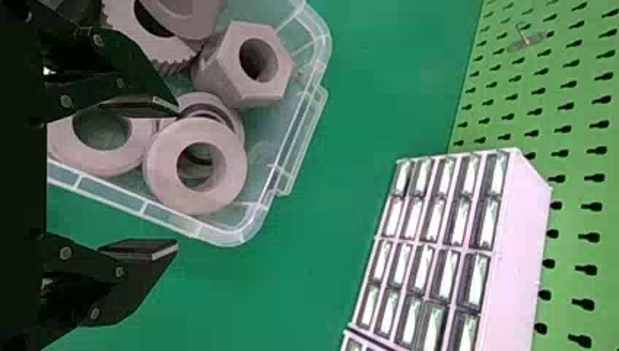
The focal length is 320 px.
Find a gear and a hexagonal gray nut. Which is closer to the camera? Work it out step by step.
Gear: at (126, 18), depth ~ 32.4 cm
Hexagonal gray nut: at (251, 56), depth ~ 39.2 cm
Depths: 32.4 < 39.2
Answer: gear
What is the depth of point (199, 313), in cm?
40.8
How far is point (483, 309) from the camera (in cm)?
39.9
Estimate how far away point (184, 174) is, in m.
0.358
